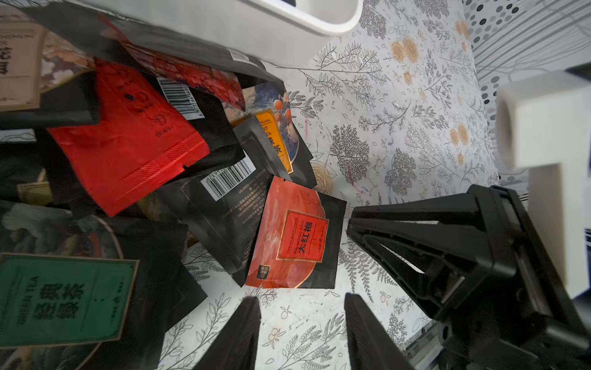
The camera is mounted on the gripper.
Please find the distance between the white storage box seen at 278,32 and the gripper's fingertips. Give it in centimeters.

About 16.1 cm straight-line.

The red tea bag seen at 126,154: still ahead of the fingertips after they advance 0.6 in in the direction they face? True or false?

True

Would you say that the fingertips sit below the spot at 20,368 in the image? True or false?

False.

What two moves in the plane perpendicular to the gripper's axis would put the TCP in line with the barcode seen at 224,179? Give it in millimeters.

The sideways and vertical offset from the gripper's axis to the barcode seen at 224,179 is 50 mm left and 28 mm up.

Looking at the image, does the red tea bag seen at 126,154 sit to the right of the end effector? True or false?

False

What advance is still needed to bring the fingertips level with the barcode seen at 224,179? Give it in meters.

0.066 m.

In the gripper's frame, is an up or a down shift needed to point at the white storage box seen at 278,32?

It's up in the gripper's frame.

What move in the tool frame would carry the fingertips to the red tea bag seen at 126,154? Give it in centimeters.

The gripper should go 8.3 cm left, 5.5 cm up and 3.4 cm forward.

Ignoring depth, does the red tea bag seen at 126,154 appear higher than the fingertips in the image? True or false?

True.

